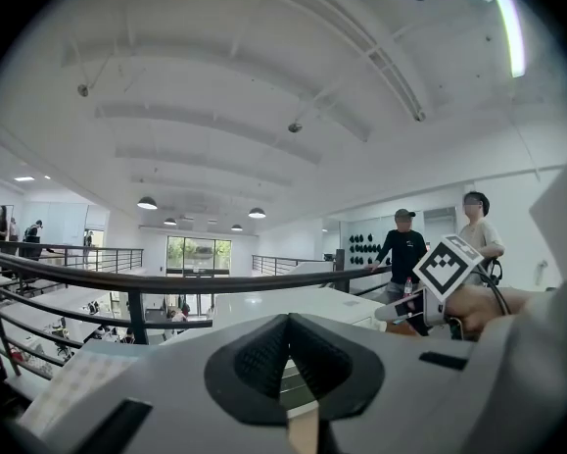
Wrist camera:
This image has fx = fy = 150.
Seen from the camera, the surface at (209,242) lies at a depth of 20.1 ft.
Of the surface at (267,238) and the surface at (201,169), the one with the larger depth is the surface at (267,238).
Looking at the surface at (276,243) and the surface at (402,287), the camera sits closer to the surface at (402,287).
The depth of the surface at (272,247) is 19.3 ft.
